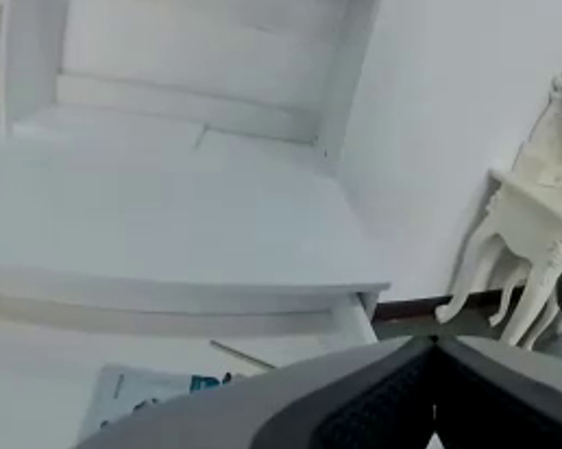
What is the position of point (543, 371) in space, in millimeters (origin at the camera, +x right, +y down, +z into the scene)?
(61, 41, 62)

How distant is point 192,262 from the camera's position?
43.5cm

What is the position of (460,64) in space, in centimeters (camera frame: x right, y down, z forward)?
(53.0, -50.9, 84.6)

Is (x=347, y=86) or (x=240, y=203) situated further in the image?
(x=347, y=86)

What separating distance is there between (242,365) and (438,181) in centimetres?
92.0

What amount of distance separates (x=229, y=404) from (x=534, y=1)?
1303 millimetres

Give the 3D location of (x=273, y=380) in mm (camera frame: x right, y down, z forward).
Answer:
(-4, 38, 83)

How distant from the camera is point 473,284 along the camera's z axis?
4.362 ft

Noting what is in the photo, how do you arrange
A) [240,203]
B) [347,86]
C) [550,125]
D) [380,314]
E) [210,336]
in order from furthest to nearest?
[380,314]
[550,125]
[347,86]
[240,203]
[210,336]

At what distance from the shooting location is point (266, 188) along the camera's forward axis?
64.8cm

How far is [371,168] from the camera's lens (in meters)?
1.019

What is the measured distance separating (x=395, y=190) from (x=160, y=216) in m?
0.795

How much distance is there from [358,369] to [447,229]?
4.190ft

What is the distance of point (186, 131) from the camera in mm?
828

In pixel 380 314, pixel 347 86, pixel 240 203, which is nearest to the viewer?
pixel 240 203

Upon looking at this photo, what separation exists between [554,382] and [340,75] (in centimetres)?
79.0

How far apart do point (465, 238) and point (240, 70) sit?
3.489 feet

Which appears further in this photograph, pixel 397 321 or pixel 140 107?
pixel 397 321

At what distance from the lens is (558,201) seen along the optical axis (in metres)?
0.828

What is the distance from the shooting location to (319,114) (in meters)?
0.890

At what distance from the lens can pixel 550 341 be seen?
1.243 m

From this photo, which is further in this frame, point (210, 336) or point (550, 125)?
point (550, 125)

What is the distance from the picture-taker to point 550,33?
0.778 meters
